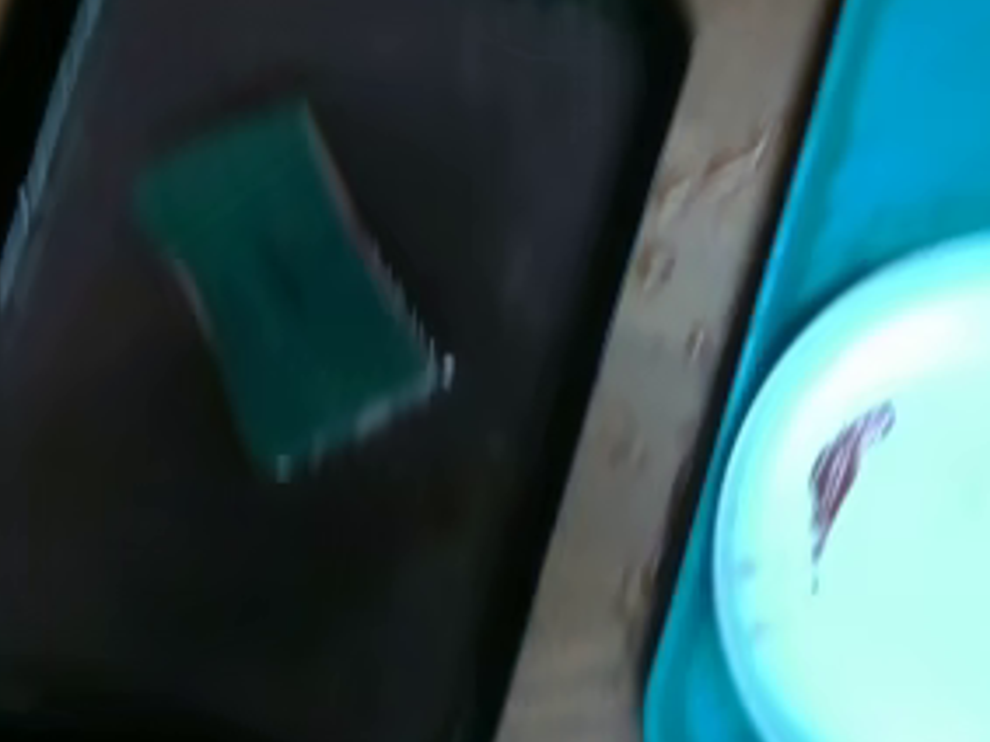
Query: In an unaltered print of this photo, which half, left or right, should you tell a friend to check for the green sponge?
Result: left
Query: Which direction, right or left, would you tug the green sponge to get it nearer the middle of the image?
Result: right
